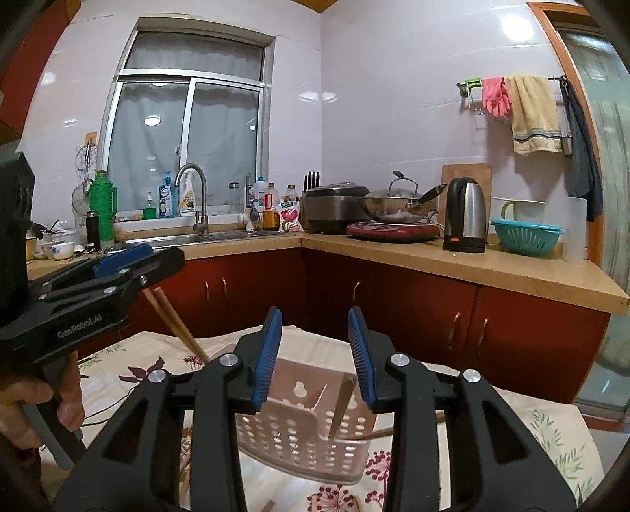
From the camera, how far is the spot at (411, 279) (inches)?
24.4 in
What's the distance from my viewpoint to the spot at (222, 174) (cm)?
148.8 cm
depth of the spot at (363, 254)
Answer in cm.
74.6 cm
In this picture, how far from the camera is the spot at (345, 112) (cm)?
147.4 cm
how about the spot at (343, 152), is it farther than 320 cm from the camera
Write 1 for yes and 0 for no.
0
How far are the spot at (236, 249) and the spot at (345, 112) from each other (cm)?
125.6 cm
